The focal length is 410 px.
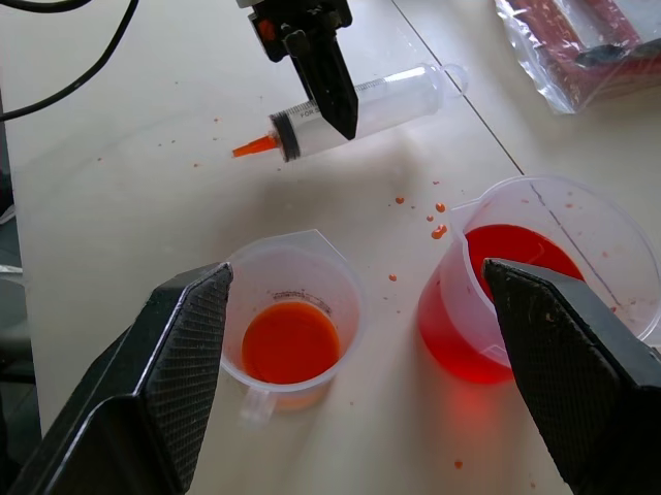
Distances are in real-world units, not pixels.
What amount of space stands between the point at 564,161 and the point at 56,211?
0.410m

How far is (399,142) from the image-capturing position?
0.346 m

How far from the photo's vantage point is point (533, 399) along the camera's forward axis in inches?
3.12

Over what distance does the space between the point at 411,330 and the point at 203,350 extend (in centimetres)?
21.6

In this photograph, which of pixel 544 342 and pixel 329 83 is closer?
pixel 544 342

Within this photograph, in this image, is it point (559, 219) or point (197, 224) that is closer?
point (559, 219)

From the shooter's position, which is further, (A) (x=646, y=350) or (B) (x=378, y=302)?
(B) (x=378, y=302)

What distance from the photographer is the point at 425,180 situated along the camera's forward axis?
1.083 ft

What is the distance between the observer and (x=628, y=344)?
62 millimetres

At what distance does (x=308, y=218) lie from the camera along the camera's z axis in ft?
1.019

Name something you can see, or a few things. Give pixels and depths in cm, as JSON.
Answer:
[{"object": "little orange-red liquid", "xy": [289, 341], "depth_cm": 25.3}]

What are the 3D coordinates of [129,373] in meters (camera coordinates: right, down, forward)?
(-0.028, 0.018, 0.059)

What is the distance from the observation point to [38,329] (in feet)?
0.865

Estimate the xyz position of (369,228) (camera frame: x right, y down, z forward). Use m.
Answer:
(0.033, -0.015, 0.309)

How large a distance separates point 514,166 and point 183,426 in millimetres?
343

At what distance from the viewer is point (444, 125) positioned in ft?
1.170

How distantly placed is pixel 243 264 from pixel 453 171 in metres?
0.209

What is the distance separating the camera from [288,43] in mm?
231
